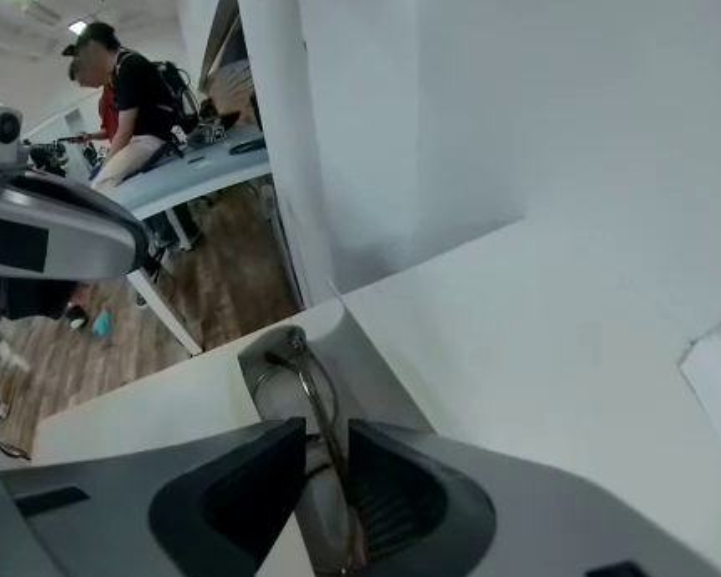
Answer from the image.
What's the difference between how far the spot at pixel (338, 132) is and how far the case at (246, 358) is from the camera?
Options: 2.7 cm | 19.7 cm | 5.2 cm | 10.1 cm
19.7 cm
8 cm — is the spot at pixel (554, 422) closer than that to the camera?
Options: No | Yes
No
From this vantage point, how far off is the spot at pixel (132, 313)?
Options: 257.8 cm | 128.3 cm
128.3 cm
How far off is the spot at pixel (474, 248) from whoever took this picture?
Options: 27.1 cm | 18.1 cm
27.1 cm
